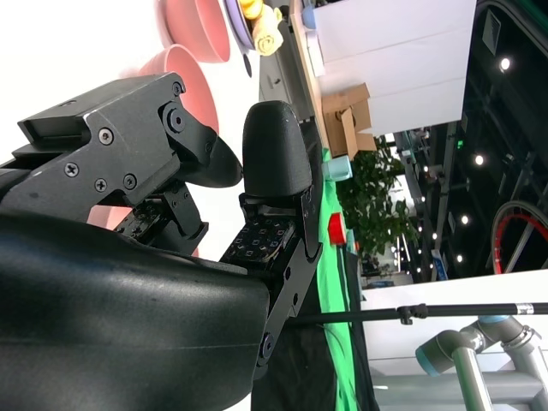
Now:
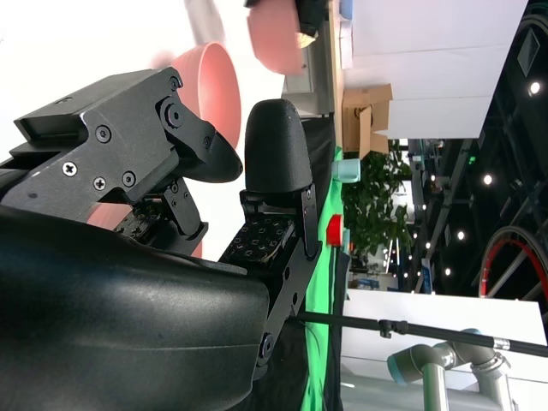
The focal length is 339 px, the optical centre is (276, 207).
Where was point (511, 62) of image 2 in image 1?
[477, 44]
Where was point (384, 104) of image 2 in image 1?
[362, 104]
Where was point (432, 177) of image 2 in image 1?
[425, 168]
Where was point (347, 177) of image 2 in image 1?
[338, 175]
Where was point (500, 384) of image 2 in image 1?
[535, 357]
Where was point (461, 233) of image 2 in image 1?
[464, 217]
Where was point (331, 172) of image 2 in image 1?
[323, 173]
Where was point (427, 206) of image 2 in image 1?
[426, 198]
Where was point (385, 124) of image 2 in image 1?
[368, 122]
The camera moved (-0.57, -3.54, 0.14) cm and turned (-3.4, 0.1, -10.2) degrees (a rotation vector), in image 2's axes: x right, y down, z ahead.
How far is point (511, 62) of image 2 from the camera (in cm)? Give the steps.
Match in image 1: (477, 44)
Lens distortion: small
With the camera's turn undone = (477, 44) rotated by (3.4, -0.1, 10.2) degrees = (510, 59)
Shift in y = 59 − 62 = -3 px, too small to triangulate
Depth ≈ 361.5 cm
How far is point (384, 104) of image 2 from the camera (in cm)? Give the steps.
Match in image 1: (362, 104)
Lens distortion: small
With the camera's turn undone = (362, 104) rotated by (3.4, -0.1, 10.2) degrees = (382, 99)
Shift in y = 99 − 104 = -5 px, too small to triangulate
Depth ≈ 209.9 cm
